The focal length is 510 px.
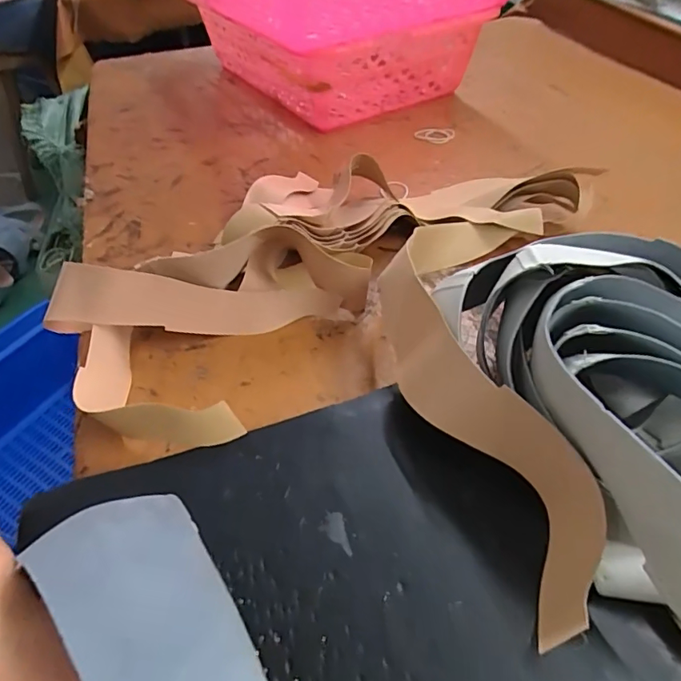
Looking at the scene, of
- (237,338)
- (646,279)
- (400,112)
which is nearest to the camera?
(646,279)

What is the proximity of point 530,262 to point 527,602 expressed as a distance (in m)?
0.186

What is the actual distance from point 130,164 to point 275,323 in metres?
0.338

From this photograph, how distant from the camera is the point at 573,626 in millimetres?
244

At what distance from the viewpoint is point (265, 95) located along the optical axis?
73.7 cm

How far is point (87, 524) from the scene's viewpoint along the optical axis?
0.221 meters

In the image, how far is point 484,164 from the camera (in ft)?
2.046

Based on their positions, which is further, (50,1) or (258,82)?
(50,1)

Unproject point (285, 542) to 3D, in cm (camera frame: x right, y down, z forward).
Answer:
(-3.2, 11.3, 29.1)

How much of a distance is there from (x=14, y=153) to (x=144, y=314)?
1760mm

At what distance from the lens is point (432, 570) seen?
28.2cm

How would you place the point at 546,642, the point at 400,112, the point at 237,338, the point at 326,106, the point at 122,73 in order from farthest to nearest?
the point at 122,73 → the point at 400,112 → the point at 326,106 → the point at 237,338 → the point at 546,642

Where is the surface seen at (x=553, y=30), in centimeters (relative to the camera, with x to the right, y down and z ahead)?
(40.1, -58.7, 94.4)

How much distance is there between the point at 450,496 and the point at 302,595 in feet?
0.326

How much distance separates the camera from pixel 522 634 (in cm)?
26.1

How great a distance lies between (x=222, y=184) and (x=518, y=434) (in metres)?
0.451

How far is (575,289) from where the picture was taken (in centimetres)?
29.9

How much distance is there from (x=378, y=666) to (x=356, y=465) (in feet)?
0.342

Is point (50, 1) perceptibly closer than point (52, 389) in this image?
No

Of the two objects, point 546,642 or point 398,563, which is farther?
point 398,563

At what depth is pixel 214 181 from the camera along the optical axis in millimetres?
595

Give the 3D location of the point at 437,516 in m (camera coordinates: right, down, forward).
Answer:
(0.055, 0.101, 0.300)

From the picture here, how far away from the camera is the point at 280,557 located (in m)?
0.284
